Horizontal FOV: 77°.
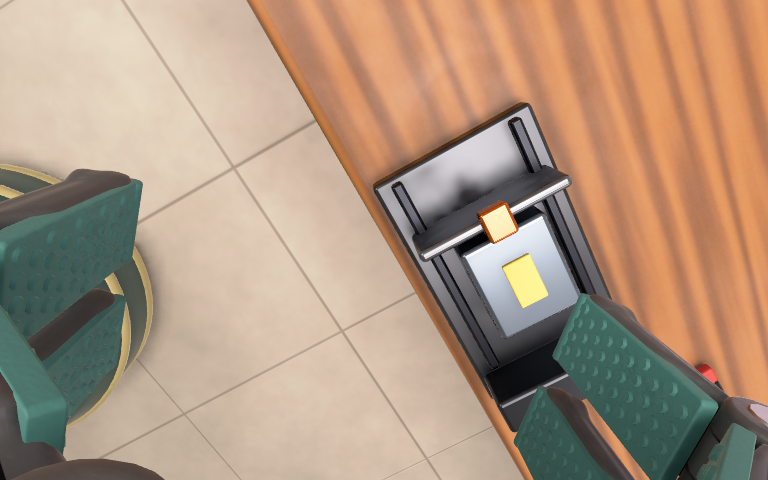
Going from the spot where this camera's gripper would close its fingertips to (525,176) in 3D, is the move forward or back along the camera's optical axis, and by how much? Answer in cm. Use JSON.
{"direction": "forward", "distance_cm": 14.3}

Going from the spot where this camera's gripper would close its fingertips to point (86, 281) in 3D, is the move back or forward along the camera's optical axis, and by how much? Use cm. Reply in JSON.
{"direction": "back", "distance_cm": 3.2}

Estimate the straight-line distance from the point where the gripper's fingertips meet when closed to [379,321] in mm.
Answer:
1034

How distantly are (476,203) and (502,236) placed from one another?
0.036 m

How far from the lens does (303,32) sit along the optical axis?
0.840 ft

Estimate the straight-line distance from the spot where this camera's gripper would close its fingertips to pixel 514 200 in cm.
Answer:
15.0

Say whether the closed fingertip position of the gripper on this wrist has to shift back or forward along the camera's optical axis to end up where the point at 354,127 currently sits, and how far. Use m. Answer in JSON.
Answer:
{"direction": "forward", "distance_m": 0.147}

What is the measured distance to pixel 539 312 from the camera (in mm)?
267

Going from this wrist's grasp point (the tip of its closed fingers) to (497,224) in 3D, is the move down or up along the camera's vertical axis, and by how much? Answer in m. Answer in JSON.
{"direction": "up", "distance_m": 0.031}

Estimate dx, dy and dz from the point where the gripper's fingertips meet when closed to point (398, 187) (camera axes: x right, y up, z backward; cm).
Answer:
(1.6, 5.2, -13.8)

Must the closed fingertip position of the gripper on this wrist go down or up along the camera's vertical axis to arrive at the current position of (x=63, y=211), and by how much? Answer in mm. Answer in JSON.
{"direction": "up", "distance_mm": 28}

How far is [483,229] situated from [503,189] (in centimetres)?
3.8

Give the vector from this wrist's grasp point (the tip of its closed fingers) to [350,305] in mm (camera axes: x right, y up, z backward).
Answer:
(-70, -131, -1000)

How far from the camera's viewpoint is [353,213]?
1056 mm

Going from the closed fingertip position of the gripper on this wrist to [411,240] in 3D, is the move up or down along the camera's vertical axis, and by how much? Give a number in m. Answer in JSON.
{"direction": "up", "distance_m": 0.023}

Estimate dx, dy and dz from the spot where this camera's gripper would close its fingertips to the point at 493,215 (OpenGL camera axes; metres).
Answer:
(0.063, 0.035, -0.111)

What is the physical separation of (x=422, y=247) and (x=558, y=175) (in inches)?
3.12

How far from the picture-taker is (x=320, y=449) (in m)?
1.255

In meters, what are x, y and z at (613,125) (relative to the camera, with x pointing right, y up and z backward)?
(0.136, 0.068, -0.285)

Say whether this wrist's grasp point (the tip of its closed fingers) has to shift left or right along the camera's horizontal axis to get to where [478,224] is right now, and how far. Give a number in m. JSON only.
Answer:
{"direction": "right", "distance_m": 0.057}
